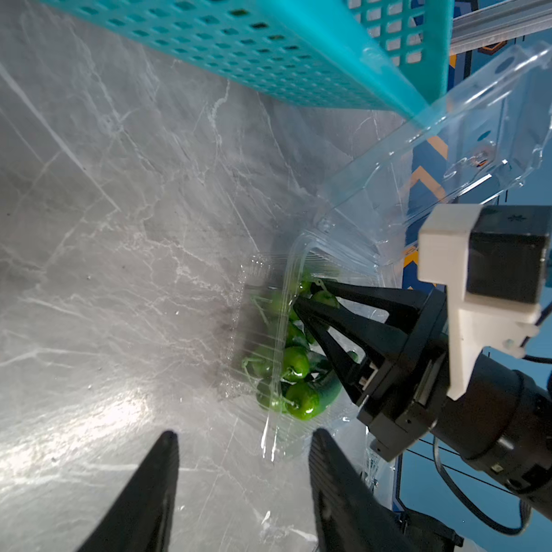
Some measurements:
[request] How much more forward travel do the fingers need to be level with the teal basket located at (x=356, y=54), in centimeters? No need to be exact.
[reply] ~9 centimeters
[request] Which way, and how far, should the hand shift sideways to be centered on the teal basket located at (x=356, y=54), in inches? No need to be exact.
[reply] Right: 2 inches
